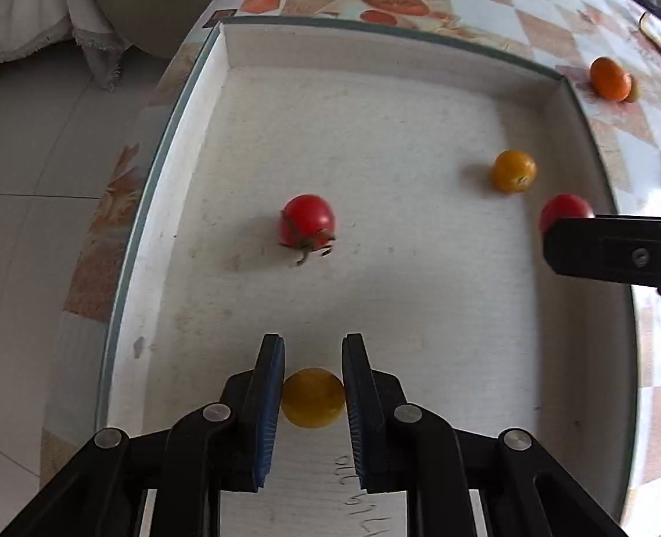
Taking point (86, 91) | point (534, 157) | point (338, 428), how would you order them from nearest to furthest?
point (338, 428)
point (534, 157)
point (86, 91)

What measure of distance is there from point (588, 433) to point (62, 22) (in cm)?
134.3

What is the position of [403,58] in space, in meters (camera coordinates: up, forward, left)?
(0.119, 0.176, -0.043)

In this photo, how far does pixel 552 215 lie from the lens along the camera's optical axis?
10.7cm

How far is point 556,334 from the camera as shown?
0.14 meters

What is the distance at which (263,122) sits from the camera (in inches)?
6.79

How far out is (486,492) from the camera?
66mm

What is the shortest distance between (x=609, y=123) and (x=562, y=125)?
0.09 meters

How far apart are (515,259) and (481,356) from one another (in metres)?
0.05

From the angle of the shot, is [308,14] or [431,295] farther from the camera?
[308,14]

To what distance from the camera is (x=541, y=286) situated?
0.15m

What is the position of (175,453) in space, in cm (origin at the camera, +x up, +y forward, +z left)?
(-4.0, 6.4, 3.2)

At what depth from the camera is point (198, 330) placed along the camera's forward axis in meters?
0.14

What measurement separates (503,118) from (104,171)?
0.96 meters

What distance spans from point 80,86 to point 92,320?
1251 mm

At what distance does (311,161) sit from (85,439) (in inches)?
6.73

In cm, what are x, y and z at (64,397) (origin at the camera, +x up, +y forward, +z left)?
(-6.3, 12.7, 12.4)

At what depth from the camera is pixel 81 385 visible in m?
0.13

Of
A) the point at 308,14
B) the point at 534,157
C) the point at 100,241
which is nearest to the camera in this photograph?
the point at 100,241

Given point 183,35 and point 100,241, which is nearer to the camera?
point 100,241

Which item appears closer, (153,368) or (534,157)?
(153,368)

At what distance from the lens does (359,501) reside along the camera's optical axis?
12.0cm

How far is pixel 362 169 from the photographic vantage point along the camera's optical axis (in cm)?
16.5
